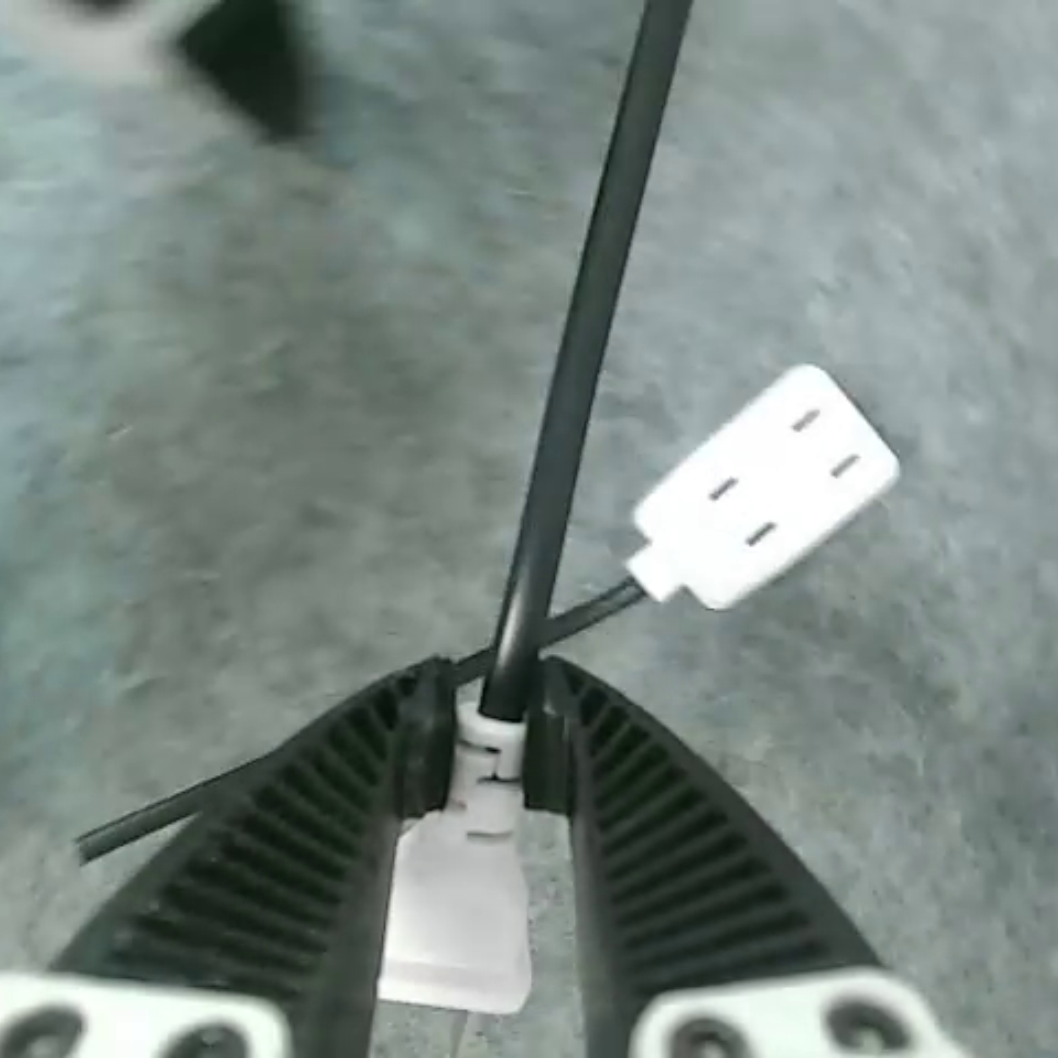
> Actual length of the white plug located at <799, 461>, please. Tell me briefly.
Best guess, 5.8 centimeters.
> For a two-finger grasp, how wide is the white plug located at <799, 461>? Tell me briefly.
The white plug located at <799, 461>: about 3.1 centimeters.
